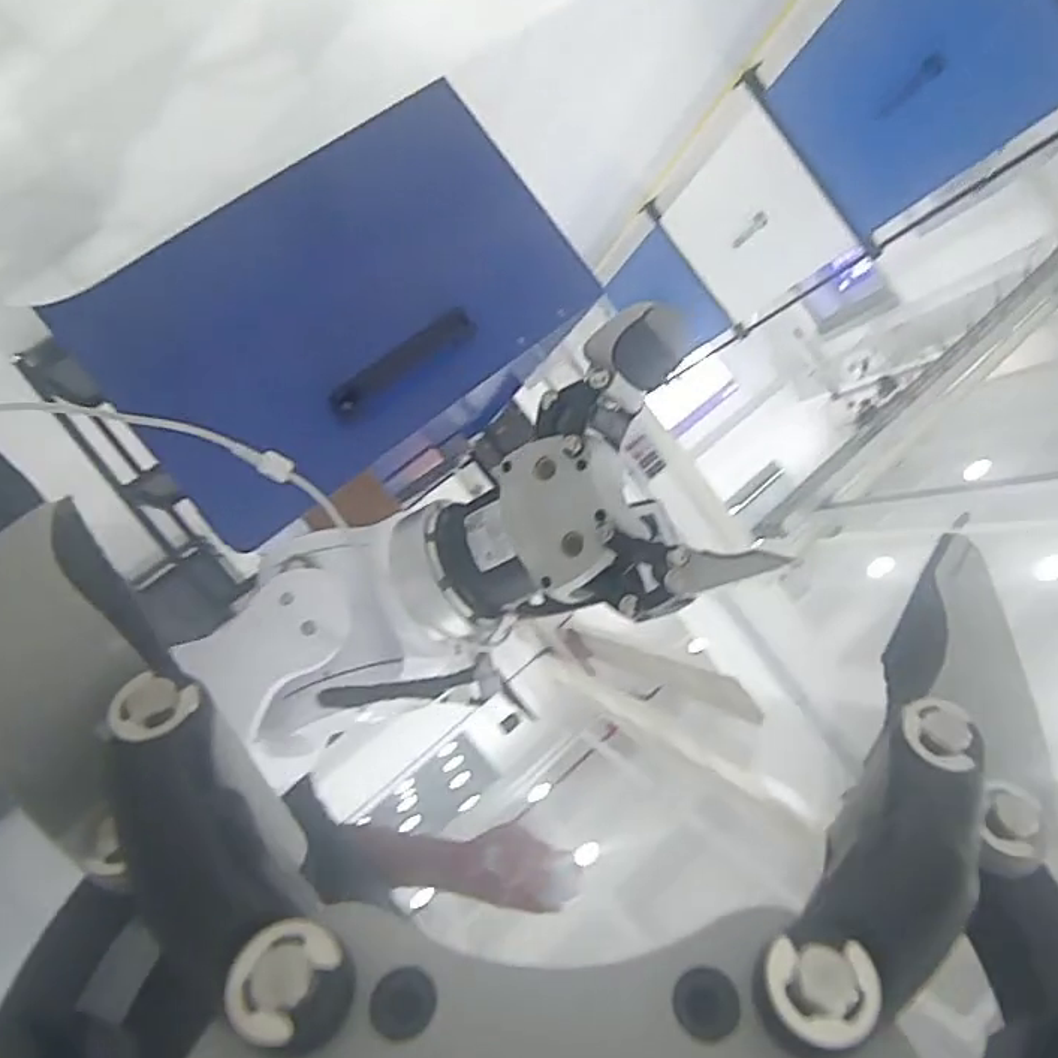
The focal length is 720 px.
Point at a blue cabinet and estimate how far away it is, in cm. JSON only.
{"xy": [310, 319], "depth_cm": 56.4}
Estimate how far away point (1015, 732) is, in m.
0.091
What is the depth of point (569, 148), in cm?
319.3
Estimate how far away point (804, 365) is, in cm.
695.6
